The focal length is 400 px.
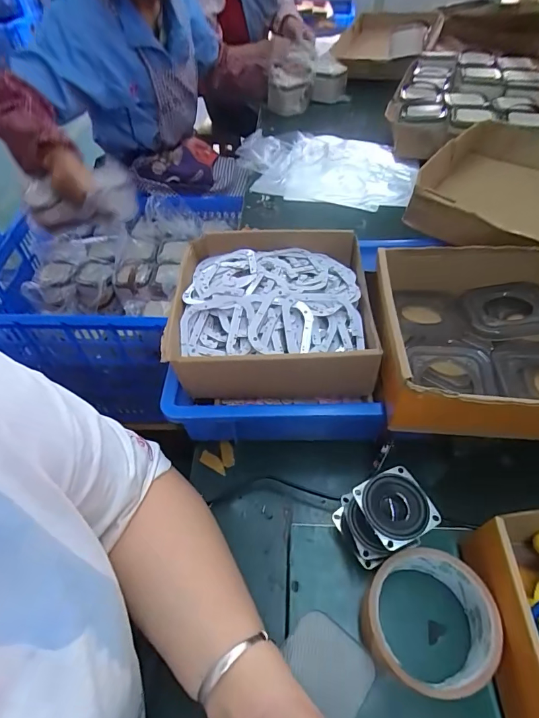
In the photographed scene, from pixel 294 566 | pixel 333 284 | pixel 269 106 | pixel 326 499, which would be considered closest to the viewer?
pixel 294 566

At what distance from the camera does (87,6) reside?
75.6 centimetres

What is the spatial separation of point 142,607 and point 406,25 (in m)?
1.422

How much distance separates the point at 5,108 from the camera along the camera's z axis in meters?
0.722

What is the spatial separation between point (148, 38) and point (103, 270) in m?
0.482

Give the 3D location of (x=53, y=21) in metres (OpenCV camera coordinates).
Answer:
(-0.403, -0.632, 0.748)

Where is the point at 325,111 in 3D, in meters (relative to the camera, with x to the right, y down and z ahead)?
(0.150, -0.658, 1.065)

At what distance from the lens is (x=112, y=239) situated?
0.945 meters

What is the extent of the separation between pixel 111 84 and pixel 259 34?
1.849 ft

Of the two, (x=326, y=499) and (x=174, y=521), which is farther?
(x=326, y=499)

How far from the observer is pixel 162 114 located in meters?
0.933

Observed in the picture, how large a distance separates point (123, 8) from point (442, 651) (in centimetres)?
109.3

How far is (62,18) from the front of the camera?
0.742 metres

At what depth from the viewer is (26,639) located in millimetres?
203

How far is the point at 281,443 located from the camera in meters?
0.446

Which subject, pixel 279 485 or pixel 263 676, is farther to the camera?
pixel 279 485

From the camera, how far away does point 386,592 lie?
1.092 ft

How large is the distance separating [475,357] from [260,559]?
0.914ft

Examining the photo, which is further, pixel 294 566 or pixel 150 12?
pixel 150 12

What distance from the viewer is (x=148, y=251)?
0.941 metres

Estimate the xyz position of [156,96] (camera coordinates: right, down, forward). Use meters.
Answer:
(-0.253, -0.592, 0.900)

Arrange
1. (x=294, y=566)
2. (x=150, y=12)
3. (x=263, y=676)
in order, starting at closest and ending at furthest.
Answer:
1. (x=263, y=676)
2. (x=294, y=566)
3. (x=150, y=12)

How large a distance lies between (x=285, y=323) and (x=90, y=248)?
71.0cm
